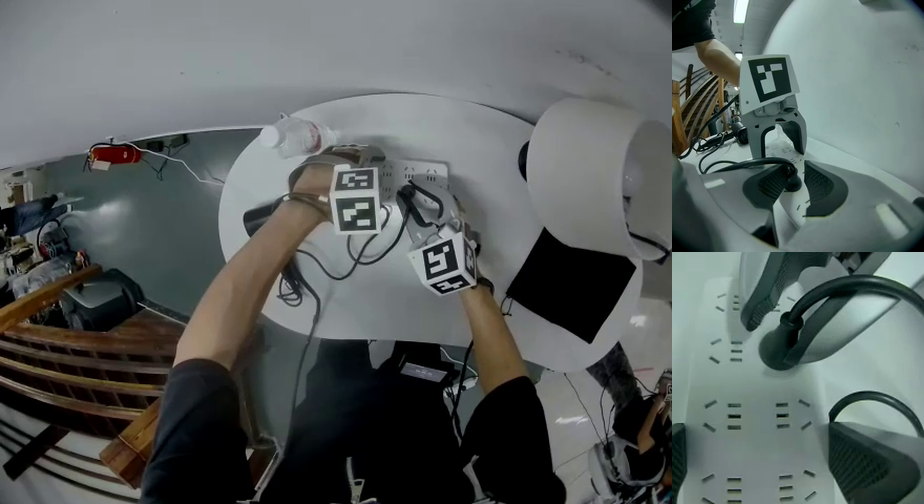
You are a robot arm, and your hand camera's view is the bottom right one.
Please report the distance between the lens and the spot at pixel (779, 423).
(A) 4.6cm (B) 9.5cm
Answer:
B
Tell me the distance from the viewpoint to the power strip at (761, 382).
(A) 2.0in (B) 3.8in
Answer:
B
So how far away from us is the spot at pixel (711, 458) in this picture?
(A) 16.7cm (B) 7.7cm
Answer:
B
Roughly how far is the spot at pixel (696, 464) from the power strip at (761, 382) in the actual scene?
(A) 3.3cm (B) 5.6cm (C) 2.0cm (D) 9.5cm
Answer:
B
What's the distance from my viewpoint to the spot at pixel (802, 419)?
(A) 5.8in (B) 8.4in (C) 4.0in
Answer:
C
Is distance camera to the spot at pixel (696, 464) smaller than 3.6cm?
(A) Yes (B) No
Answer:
B
